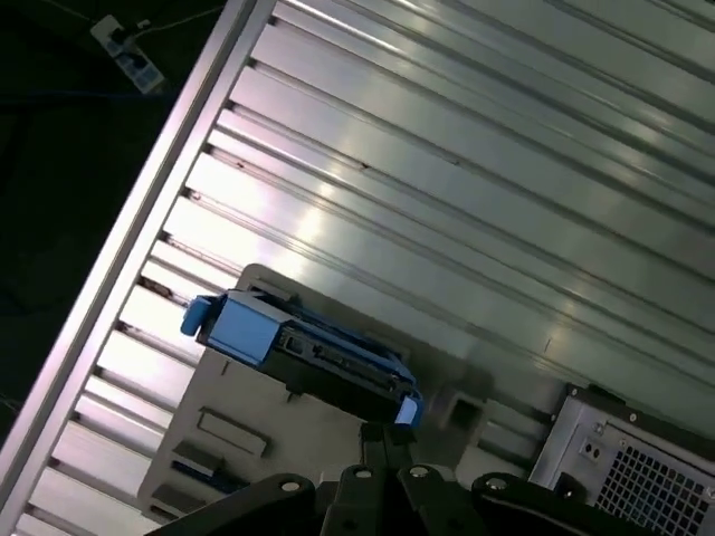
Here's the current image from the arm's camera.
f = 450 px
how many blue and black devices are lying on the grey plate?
there's one blue and black device on the plate.
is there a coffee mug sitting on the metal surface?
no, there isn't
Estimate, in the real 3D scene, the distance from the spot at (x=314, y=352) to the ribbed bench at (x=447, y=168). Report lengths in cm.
roughly 22.4 centimetres
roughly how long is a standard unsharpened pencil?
about 19 cm
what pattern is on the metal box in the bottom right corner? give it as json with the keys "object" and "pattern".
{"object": "metal box", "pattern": "grid of dark square holes"}
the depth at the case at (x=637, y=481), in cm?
About 26.4 centimetres.
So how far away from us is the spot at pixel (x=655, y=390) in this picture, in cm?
35.8 centimetres or so.
